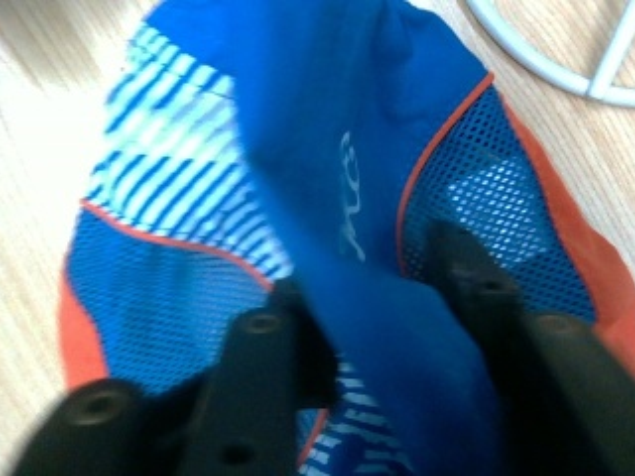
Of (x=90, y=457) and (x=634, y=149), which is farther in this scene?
(x=634, y=149)

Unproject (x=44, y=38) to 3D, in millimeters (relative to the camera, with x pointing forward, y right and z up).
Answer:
(141, -87, 64)

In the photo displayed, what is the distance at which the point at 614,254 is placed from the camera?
126 mm

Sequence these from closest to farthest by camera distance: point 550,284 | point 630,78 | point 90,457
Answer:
point 90,457, point 550,284, point 630,78

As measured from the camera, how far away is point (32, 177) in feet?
0.471

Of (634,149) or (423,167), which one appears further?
(634,149)

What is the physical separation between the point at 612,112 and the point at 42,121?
186 mm

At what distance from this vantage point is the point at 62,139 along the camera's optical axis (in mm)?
143

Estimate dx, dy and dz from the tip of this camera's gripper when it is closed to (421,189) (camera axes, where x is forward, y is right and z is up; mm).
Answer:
(2, 13, 19)

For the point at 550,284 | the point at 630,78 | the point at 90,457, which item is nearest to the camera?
the point at 90,457

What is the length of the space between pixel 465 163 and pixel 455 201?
0.033 feet

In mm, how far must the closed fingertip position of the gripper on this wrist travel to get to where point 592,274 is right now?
62

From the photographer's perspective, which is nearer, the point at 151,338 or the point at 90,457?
the point at 90,457

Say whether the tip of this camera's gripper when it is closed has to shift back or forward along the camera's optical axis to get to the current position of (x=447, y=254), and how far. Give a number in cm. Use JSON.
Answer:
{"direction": "back", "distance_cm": 2.2}

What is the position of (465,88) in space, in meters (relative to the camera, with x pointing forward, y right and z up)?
(0.109, 0.038, 0.039)

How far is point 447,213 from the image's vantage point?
4.45 inches

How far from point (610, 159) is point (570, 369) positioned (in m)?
0.110

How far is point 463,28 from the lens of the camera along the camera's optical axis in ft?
0.449

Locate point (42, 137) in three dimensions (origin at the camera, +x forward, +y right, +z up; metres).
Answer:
(0.143, -0.088, 0.032)

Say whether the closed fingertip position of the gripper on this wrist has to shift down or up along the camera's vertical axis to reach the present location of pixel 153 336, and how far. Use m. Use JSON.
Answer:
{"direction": "down", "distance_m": 0.019}

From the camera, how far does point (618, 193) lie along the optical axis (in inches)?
5.42

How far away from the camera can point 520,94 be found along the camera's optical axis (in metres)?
0.137

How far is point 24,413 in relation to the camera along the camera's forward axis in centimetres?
14.8

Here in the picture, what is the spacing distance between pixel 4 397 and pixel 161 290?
0.267 ft

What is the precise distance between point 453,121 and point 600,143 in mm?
64

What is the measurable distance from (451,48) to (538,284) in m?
0.065

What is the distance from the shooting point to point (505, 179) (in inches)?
4.28
